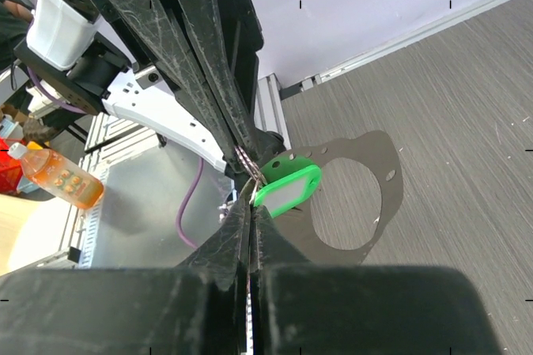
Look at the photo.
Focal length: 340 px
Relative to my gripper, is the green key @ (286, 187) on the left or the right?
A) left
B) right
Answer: B) right
